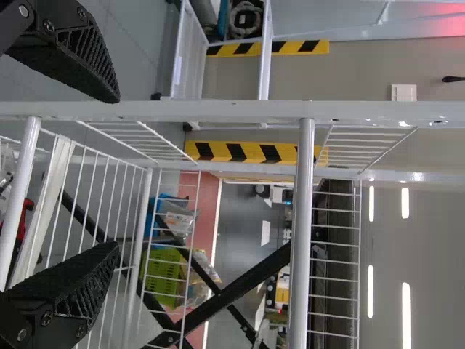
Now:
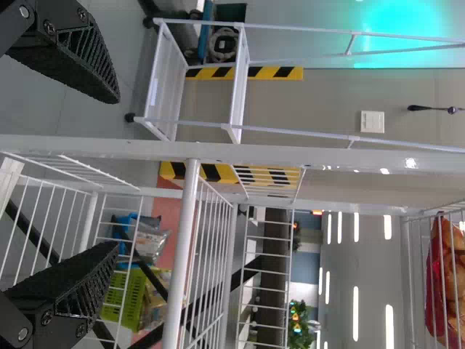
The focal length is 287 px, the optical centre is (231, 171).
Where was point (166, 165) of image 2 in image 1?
[190, 146]
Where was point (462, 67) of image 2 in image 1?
out of view
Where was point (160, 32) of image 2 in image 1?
[183, 7]
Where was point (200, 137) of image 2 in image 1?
hidden
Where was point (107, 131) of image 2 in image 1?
hidden
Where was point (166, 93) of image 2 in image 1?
[189, 71]
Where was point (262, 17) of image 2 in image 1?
out of view
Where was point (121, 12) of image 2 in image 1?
out of view
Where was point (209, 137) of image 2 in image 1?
hidden
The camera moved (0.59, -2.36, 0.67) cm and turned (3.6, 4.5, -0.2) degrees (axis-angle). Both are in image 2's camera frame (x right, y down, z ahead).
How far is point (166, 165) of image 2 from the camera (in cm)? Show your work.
In image 1: (190, 146)
Lens distortion: small
Without the rotation = (190, 146) rotated by (-3.6, -4.5, 0.2) degrees = (167, 164)
Parallax in x = 167 - 166 = 1 px, too small to triangulate
Estimated depth ≈ 167.9 cm
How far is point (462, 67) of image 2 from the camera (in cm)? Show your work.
In image 1: out of view, so can't triangulate
Estimated depth ≈ 153.7 cm
